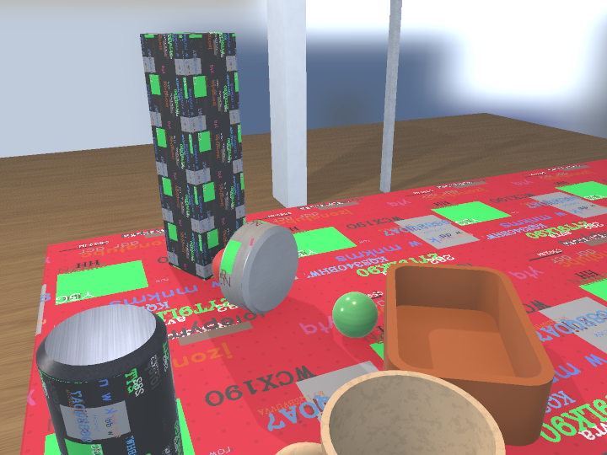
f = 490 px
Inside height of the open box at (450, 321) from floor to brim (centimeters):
4
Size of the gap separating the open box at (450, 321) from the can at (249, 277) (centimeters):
9
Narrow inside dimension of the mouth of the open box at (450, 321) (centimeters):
9
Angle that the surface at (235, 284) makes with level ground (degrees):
87
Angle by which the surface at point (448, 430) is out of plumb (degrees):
3
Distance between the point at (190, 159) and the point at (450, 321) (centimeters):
29
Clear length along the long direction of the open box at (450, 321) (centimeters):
15
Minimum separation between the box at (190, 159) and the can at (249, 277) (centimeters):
6
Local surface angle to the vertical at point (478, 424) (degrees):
2
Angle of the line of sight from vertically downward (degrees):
67
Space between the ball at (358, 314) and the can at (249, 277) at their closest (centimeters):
6
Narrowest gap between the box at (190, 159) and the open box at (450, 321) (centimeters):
18
